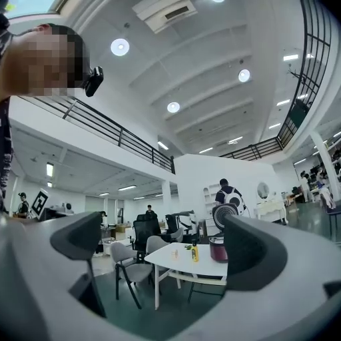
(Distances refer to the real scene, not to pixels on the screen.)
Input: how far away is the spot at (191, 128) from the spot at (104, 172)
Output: about 6.10 m
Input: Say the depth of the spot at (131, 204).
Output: about 8.34 m
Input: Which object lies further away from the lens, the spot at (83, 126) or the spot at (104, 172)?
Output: the spot at (104, 172)
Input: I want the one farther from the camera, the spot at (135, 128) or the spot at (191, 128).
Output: the spot at (191, 128)
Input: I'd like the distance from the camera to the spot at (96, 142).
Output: about 1.88 m
